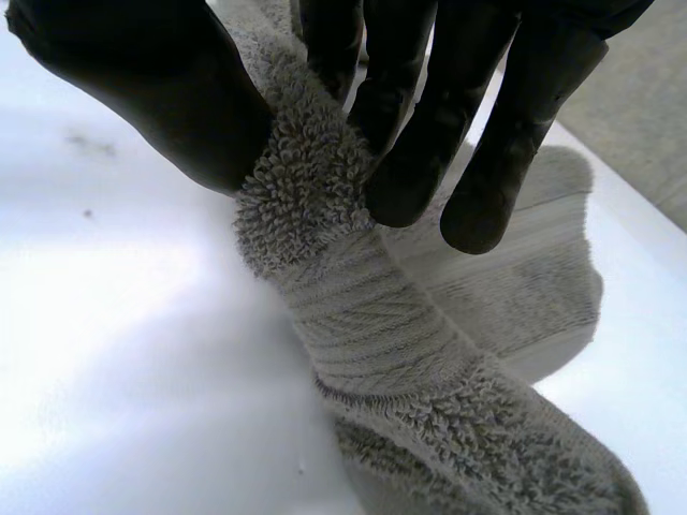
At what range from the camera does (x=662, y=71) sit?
1.872 feet

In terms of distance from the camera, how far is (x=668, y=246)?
0.508 m

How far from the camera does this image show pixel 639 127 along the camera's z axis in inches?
23.53

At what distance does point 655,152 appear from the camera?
1.915ft

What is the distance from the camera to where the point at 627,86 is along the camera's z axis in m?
0.606

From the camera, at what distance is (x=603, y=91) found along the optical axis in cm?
63.2

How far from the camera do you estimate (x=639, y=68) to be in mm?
593

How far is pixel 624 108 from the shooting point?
0.612 metres

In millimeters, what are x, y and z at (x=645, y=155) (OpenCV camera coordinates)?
(433, -140, 592)

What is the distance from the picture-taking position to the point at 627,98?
0.607 metres
